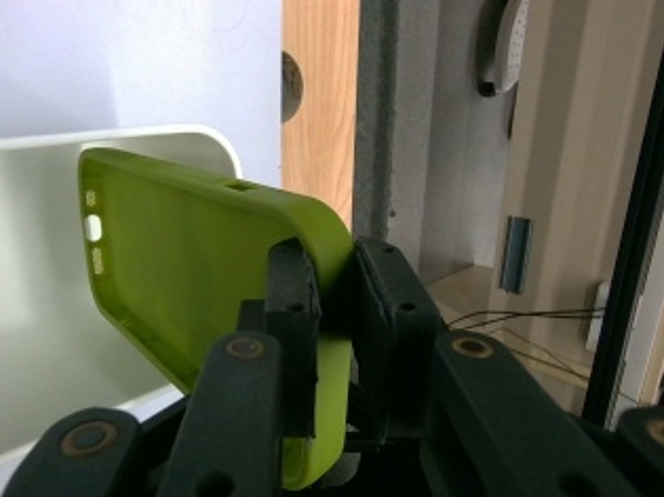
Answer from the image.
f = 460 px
Q1. distance camera pixel 182,104
Options: 49 cm | 35 cm | 17 cm | 25 cm
A1. 25 cm

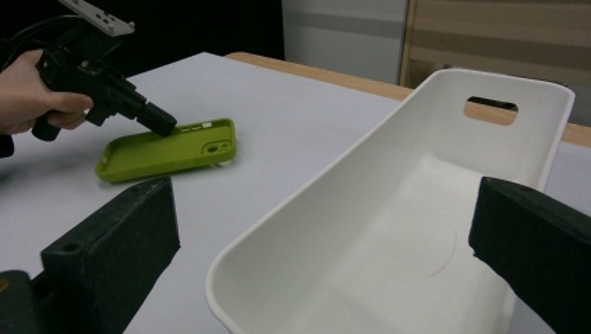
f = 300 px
Q2. distance camera the case at pixel 167,148
Options: 18 cm | 36 cm
A2. 36 cm

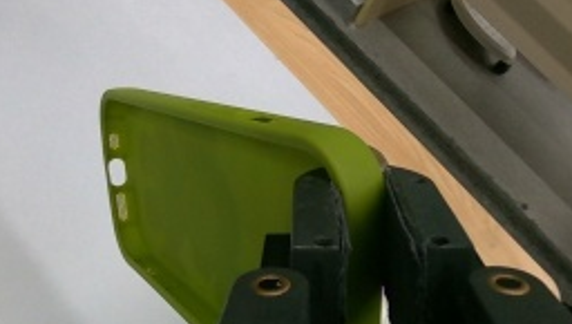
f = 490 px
Q3. distance camera pixel 110,271
Options: 74 cm | 15 cm | 34 cm | 163 cm
A3. 34 cm

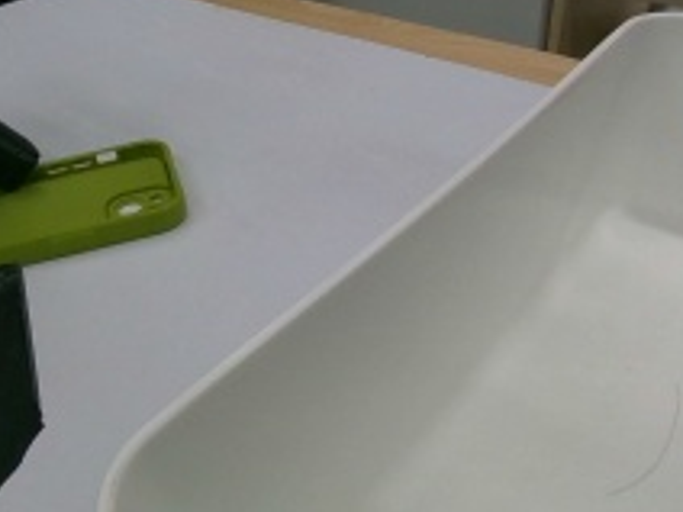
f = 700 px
Q4. distance camera pixel 597,458
Options: 45 cm | 22 cm | 11 cm | 6 cm
A4. 22 cm

